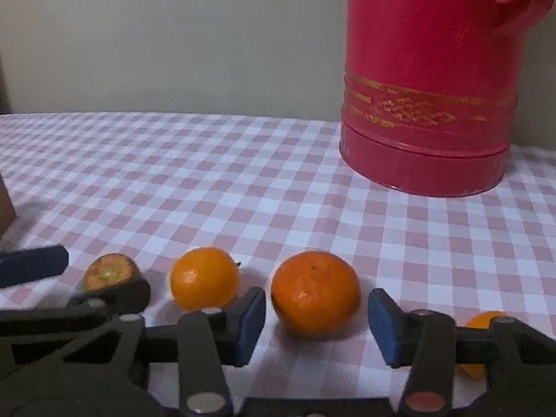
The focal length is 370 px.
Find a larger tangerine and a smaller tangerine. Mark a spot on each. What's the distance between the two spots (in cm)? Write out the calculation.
Larger tangerine: at (315, 293), depth ≈ 15.3 cm
Smaller tangerine: at (204, 278), depth ≈ 16.9 cm
Gap in the image plane ≈ 5.3 cm
Depth gap = 16.9 - 15.3 = 1.6 cm
Distance = √(gap in the image plane² + depth gap²) = √(5.3² + 1.6²) = 5.5 cm
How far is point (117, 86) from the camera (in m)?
0.460
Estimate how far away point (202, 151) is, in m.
0.331
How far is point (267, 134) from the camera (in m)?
0.358
